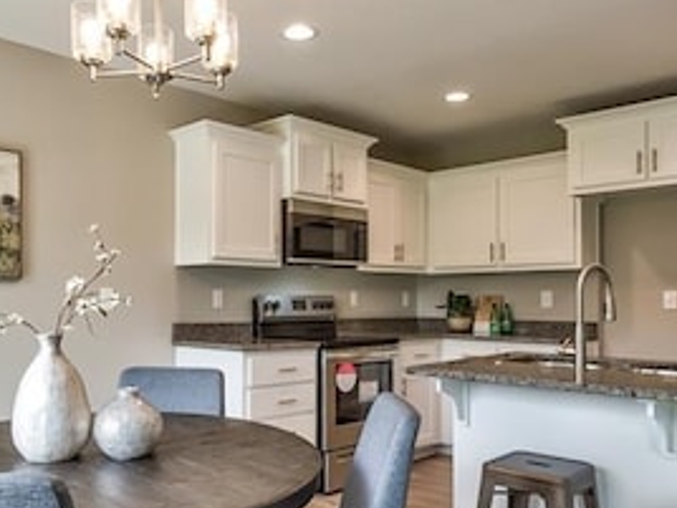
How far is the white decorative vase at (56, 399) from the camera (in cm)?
161.6
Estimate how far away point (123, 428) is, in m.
1.666
